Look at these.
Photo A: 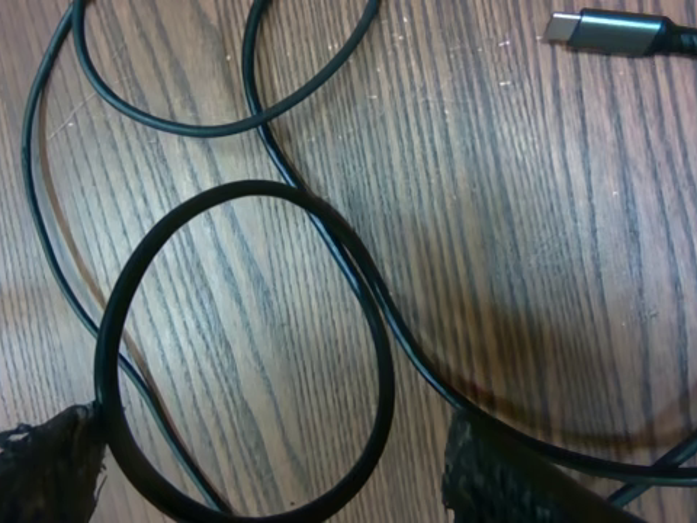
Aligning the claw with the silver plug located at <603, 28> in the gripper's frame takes 93 mm to the right and 76 mm up.
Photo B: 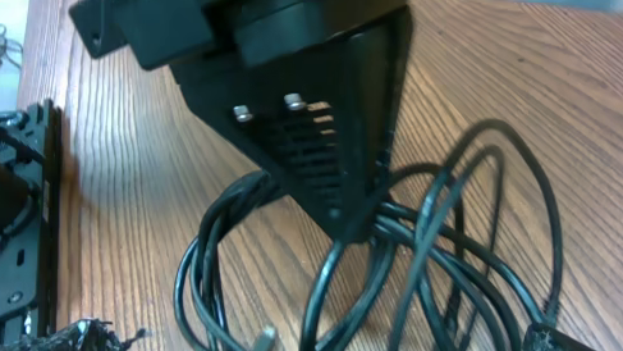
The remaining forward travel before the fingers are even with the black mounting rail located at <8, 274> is 195 mm.
